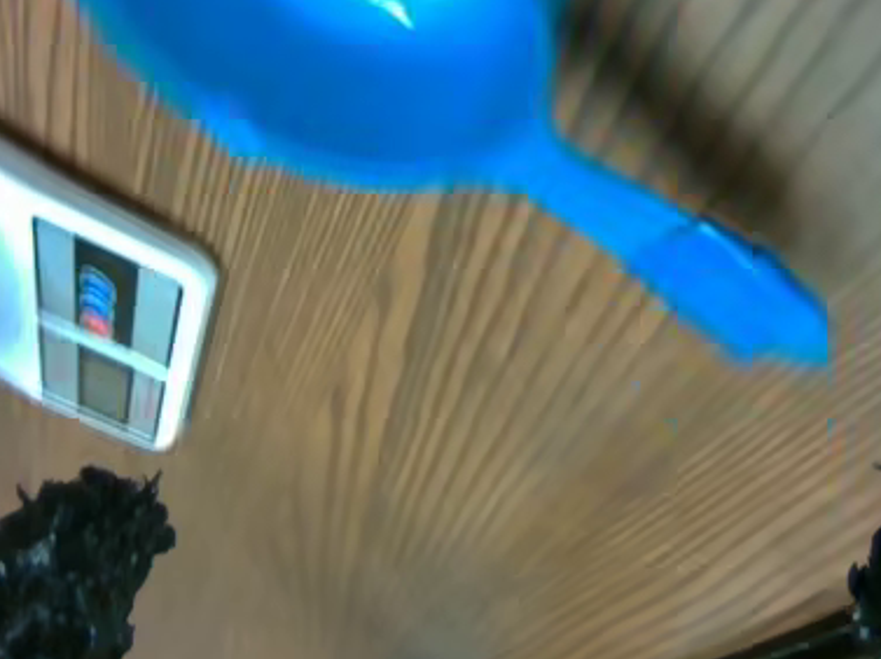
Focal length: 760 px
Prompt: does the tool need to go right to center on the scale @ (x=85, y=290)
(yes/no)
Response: No

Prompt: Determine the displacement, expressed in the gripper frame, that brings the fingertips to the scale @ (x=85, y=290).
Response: 163 millimetres to the left, 63 millimetres down and 173 millimetres forward

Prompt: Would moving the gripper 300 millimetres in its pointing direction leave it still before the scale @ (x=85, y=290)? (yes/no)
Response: No

